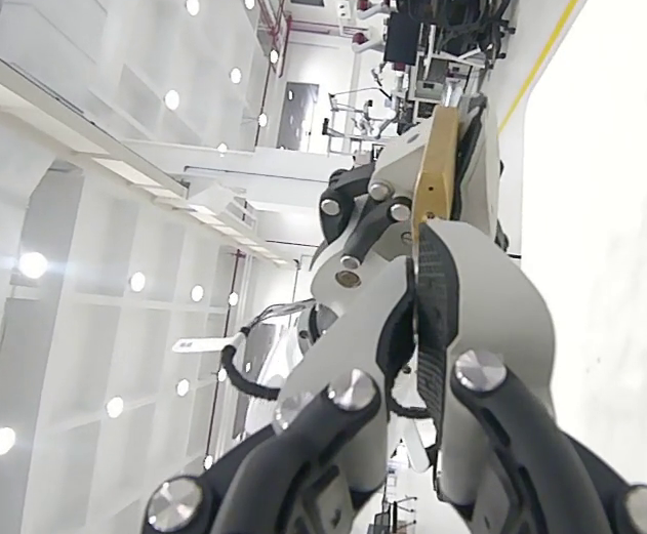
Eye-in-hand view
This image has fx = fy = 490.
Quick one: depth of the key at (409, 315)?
About 0.11 metres.
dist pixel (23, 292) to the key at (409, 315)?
roughly 4.56 metres
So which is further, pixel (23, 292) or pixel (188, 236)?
Looks like pixel (188, 236).
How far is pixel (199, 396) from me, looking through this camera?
That's 6.51 metres.
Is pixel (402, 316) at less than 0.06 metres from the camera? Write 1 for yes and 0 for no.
0
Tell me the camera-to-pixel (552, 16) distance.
The camera is 2.91 metres from pixel (552, 16).
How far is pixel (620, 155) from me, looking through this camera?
That's 0.34 metres.
